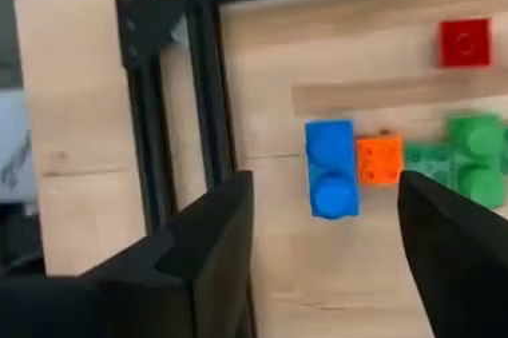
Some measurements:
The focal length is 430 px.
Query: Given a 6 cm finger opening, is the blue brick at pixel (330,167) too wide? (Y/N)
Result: N
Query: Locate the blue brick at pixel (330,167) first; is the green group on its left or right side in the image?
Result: right
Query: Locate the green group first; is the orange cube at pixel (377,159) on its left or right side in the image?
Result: left
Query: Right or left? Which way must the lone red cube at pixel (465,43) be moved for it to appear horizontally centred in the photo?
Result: left
